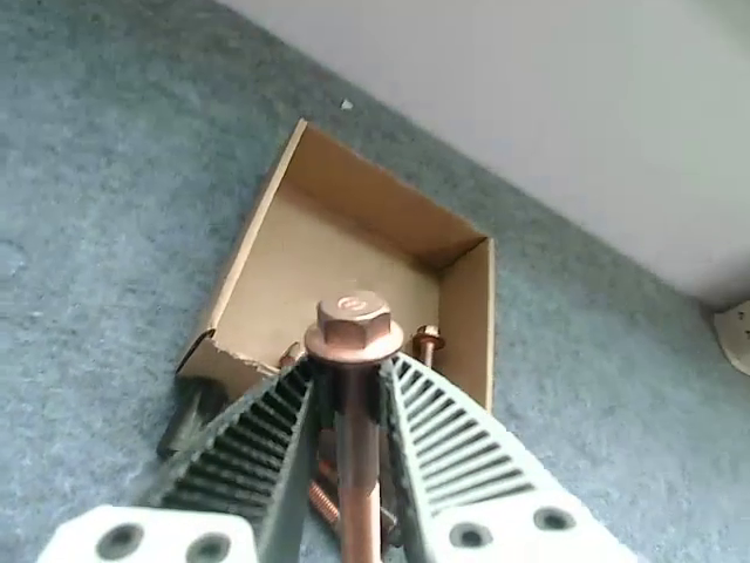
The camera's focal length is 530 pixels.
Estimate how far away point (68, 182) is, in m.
0.269
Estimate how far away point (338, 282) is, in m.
0.323
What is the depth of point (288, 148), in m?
0.283
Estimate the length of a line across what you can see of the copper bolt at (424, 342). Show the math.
Physical size ≈ 1.9 cm
Edge pixels: (413, 335), (437, 350)
Size in the image = √((437 − 413)² + (350 − 335)²) = 28 px
